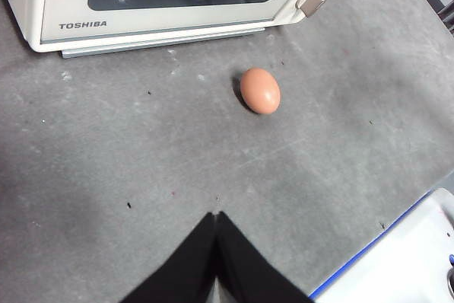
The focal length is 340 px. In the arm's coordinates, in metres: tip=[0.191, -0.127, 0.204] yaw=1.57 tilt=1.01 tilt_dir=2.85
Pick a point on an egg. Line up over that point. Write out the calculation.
Egg: pixel (258, 86)
Going straight down, the gripper lands at: (117, 302)
Error right in the image ≈ 0.117 m
Error up in the image ≈ 0.227 m
Image right, in the arm's axes = (cos(yaw), sin(yaw)) = (cos(1.57), sin(1.57)) = (0.001, 1.000)
Image up, in the arm's axes = (-sin(yaw), cos(yaw)) = (-1.000, 0.001)
Move = error right × image right + error up × image up = 0.117 × (0.001, 1.000) + 0.227 × (-1.000, 0.001) = (-0.227, 0.117) m
Goal = tip + move = (0.191, -0.127) + (-0.227, 0.117) = (-0.036, -0.010) m
Length of the move = √((-0.227)² + 0.117²) = 0.255 m
Lined up before the move (within 0.02 m)? 0.255 ≥ 0.02, so no
